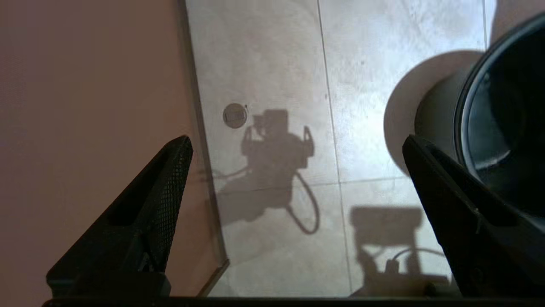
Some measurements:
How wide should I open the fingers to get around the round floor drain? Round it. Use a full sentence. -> The true width of the round floor drain is 6 centimetres.
